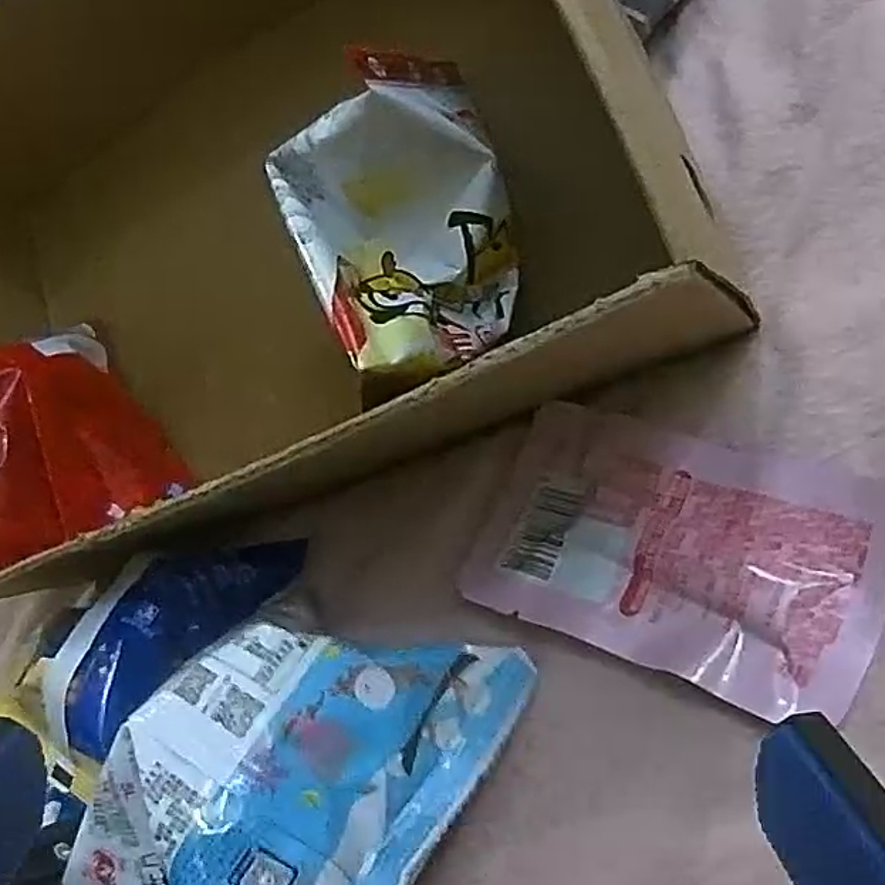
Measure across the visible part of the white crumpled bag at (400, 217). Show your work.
Actual span ≈ 5.2 cm
Opposite edges: (304, 264), (499, 171)
Span in the image = √((499 − 304)² + (264 − 171)²) = 216 px
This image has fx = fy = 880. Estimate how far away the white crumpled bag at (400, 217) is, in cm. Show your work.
Depth = focal length × actual span / span in the image = 880 × 5.2 / 216 = 21.2 cm
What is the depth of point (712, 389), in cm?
21.4
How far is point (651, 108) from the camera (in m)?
0.172
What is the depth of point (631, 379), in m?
0.230
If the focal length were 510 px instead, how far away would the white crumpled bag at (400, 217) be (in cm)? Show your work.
Depth = focal length × actual span / span in the image = 510 × 5.2 / 216 = 12.3 cm
